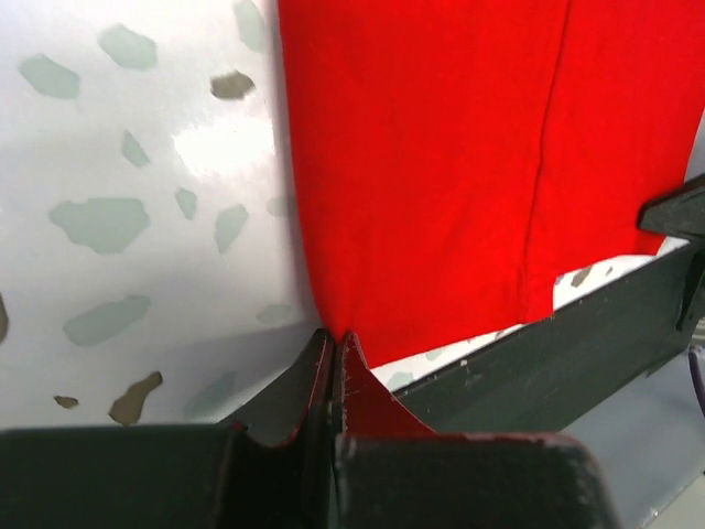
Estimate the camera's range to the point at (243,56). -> The point at (243,56) sits about 10.3 cm away.
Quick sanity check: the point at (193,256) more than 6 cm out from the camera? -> Yes
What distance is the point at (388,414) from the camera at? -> Roughly 7.8 cm from the viewpoint.
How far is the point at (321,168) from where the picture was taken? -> I'd estimate 12.1 cm.
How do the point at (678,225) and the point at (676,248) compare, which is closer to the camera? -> Should be the point at (678,225).
